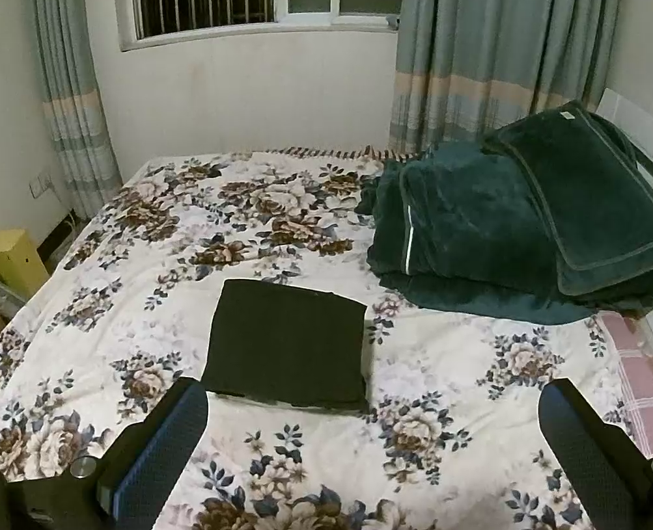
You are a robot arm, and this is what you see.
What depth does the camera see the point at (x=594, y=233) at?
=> The depth is 826 mm.
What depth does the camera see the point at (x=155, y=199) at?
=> The depth is 1376 mm.
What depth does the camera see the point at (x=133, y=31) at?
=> The depth is 1605 mm.
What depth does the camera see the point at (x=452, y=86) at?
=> The depth is 1480 mm.
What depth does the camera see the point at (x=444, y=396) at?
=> The depth is 779 mm.
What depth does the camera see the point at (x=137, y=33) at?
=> The depth is 1629 mm.
